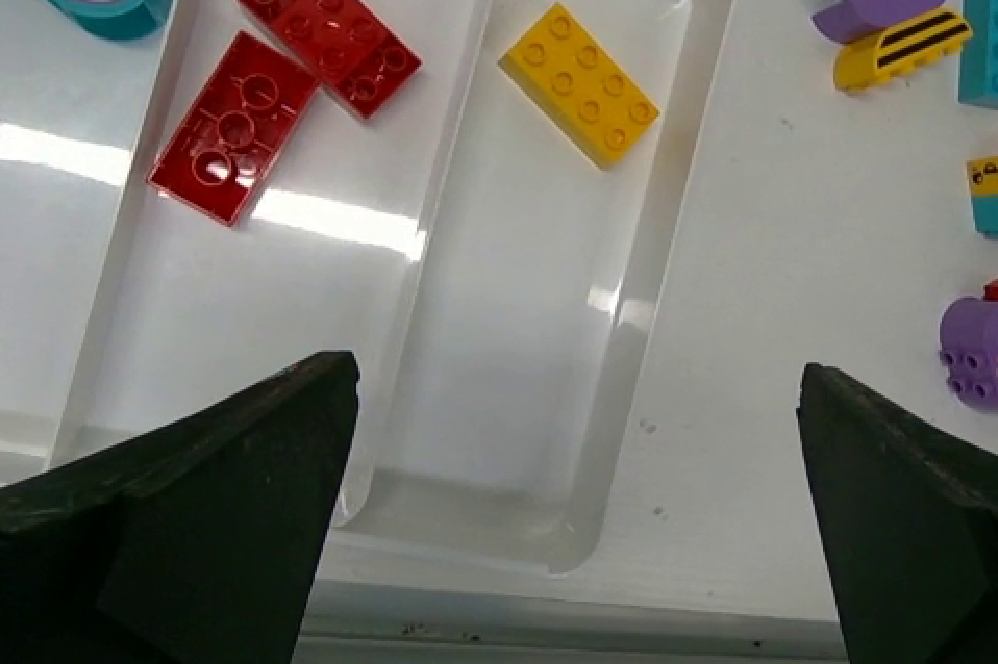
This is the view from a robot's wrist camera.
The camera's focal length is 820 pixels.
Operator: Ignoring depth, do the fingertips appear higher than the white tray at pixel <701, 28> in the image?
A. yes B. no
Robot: B
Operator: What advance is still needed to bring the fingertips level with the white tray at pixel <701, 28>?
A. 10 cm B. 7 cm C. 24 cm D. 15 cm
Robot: C
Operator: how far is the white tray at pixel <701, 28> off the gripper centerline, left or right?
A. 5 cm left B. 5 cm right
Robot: B
